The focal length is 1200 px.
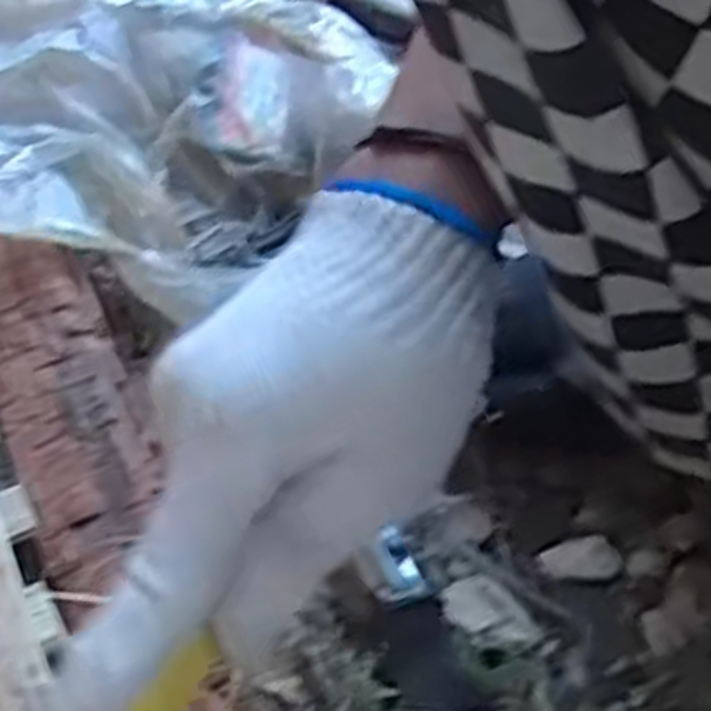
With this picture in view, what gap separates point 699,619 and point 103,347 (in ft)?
0.865

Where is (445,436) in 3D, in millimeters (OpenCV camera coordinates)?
(24, 22, 348)

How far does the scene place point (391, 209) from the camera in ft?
1.169

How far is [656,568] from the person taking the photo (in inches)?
21.09

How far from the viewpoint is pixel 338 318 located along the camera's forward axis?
336mm

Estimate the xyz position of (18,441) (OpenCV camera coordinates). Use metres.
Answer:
(-0.140, 0.036, 0.491)

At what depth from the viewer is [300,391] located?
326 mm

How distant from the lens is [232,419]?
1.045ft

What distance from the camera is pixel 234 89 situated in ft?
1.991

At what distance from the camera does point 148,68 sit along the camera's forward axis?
23.82 inches

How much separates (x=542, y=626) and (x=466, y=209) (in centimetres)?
22.1

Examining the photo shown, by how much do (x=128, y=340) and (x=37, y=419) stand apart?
80 mm

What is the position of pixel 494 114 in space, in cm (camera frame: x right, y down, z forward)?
(3.2, -5.7, 28.7)

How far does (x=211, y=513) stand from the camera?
31.5 centimetres

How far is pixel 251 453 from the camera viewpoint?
32.0cm
